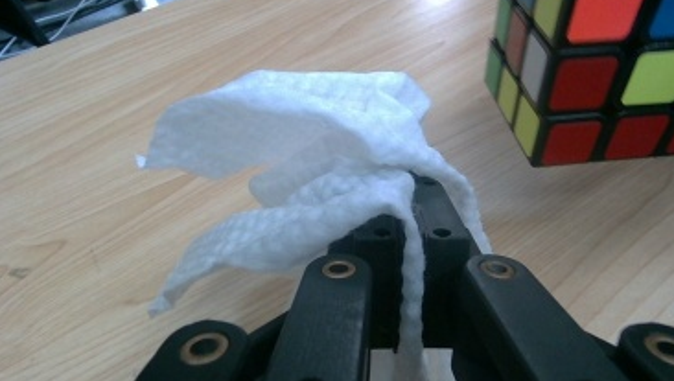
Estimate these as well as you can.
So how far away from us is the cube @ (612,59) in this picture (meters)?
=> 0.095m.
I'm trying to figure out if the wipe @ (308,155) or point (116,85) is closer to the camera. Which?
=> The wipe @ (308,155).
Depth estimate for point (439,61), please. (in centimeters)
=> 25.5cm.
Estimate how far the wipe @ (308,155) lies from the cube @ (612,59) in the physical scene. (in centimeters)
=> 8.3cm.
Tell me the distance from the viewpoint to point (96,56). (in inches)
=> 11.8in.
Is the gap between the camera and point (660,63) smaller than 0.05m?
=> No.
